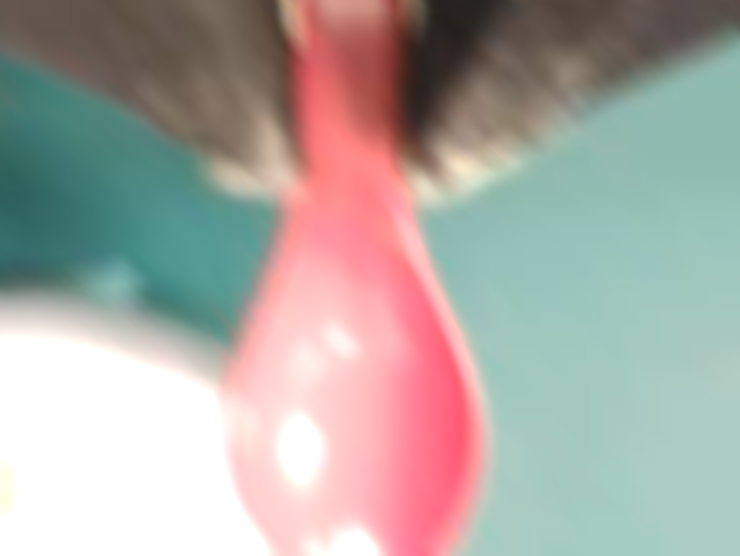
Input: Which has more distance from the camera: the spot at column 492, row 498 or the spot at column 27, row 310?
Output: the spot at column 492, row 498
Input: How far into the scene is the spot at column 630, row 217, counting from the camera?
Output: 326 millimeters
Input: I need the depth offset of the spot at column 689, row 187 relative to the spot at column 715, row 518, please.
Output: -78 millimeters
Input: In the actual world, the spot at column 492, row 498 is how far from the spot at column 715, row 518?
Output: 67 millimeters
